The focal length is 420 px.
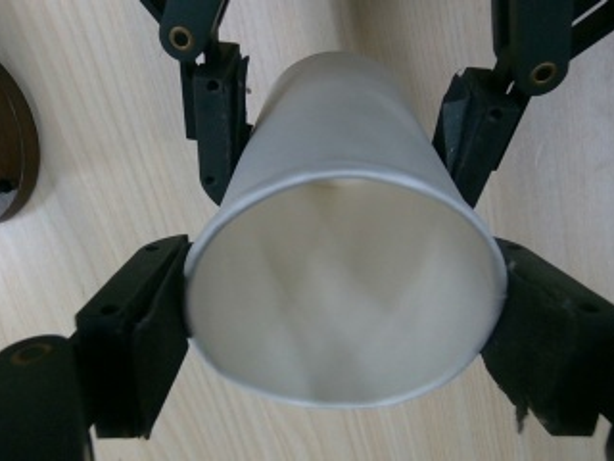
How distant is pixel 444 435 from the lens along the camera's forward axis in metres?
0.229

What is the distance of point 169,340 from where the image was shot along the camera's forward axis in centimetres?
7.3

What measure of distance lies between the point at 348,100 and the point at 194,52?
3.2 cm

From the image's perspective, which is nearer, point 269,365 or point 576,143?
point 269,365

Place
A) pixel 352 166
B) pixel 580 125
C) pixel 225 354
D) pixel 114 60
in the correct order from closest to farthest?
pixel 352 166
pixel 225 354
pixel 580 125
pixel 114 60

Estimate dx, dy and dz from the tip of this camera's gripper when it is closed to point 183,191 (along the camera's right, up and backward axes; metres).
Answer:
(-0.071, 0.028, -0.102)

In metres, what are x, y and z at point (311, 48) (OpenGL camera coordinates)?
(0.002, 0.081, -0.186)

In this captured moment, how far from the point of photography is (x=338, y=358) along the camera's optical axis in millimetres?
90

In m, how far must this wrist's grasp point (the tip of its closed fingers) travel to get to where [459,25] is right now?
0.125

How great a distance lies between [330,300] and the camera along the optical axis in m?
0.098

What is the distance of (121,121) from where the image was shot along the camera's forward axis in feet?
0.691

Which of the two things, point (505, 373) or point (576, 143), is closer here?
point (505, 373)

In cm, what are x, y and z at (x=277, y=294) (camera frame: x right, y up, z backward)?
(-0.7, -1.5, -9.6)

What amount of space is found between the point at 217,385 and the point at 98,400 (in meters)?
0.194

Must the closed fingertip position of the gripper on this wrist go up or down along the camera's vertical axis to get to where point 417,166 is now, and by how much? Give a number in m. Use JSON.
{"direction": "up", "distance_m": 0.018}

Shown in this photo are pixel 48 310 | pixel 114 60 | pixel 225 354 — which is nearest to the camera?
pixel 225 354

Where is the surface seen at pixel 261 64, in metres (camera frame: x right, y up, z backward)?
(-0.021, 0.077, -0.192)

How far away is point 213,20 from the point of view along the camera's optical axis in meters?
0.078

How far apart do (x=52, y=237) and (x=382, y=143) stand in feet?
0.766

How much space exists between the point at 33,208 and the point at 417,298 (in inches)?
9.19

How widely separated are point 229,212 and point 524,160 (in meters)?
0.163

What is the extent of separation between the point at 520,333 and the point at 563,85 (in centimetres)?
14.6

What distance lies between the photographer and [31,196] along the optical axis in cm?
23.3

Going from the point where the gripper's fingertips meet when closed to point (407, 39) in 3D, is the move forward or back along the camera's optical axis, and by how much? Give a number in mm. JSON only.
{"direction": "forward", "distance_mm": 65}

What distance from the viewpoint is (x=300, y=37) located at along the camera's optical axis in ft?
0.609

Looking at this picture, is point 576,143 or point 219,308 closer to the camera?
point 219,308

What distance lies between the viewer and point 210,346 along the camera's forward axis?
0.080m
